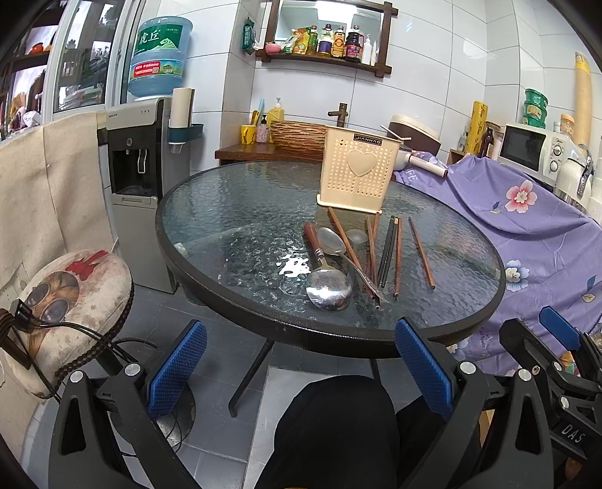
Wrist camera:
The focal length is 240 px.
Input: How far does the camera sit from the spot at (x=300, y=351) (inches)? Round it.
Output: 38 inches.
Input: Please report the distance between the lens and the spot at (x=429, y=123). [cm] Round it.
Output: 116 centimetres.
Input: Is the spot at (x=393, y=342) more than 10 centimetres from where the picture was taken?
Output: Yes.
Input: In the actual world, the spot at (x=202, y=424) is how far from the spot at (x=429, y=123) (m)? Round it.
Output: 1.90 metres.
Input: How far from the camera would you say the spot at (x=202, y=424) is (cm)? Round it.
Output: 60 centimetres.
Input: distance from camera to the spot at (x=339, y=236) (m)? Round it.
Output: 0.35 metres.
